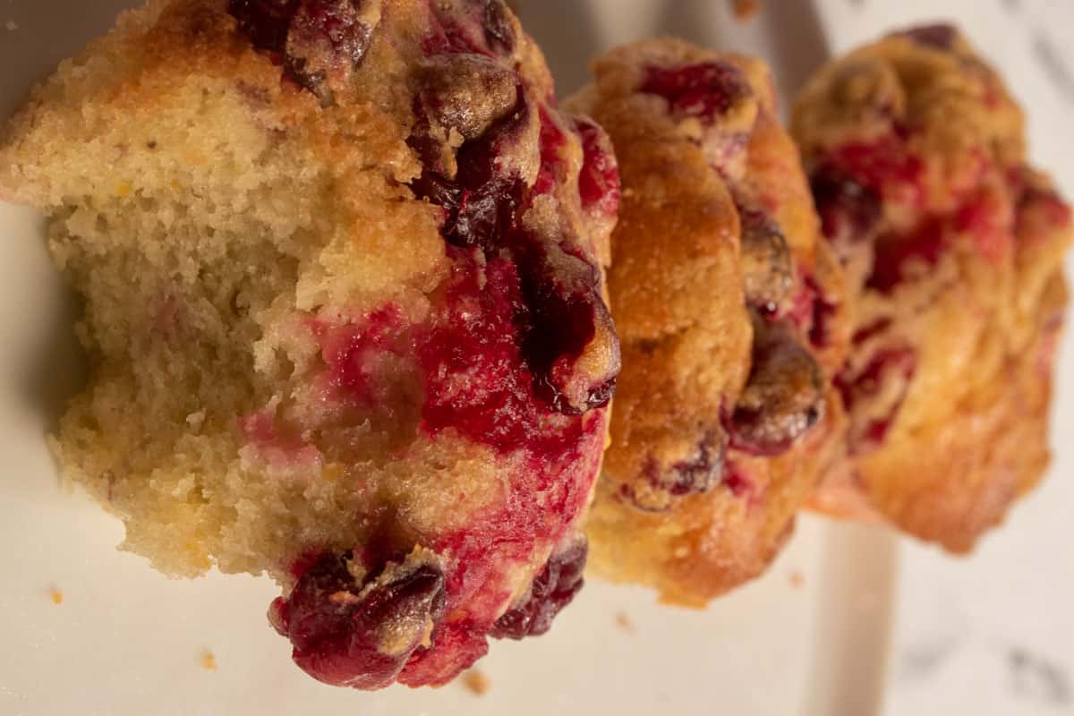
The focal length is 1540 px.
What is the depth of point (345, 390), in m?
0.156
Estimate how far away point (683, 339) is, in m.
0.190
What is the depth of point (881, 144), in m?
0.245
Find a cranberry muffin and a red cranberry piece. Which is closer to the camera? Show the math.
Cranberry muffin: at (710, 323), depth ~ 19.0 cm
Red cranberry piece: at (360, 620), depth ~ 15.1 cm
Depths: 15.1 < 19.0
Closer: red cranberry piece
